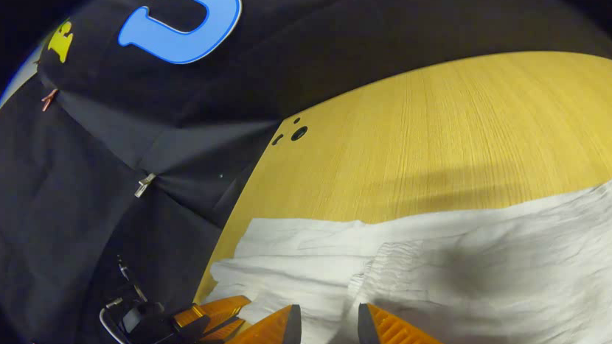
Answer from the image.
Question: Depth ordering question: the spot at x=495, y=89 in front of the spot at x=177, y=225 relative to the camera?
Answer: Yes

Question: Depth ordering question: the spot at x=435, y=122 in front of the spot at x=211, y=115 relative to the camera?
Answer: Yes

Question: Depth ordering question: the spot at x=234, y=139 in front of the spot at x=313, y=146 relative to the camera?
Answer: No

